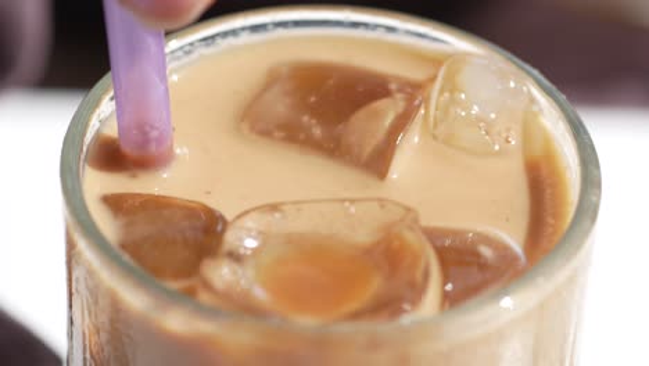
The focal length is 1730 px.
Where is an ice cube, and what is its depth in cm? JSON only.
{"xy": [325, 264], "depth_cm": 24.0}
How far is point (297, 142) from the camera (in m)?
0.27
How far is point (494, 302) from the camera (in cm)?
23.3
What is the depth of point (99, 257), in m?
0.24
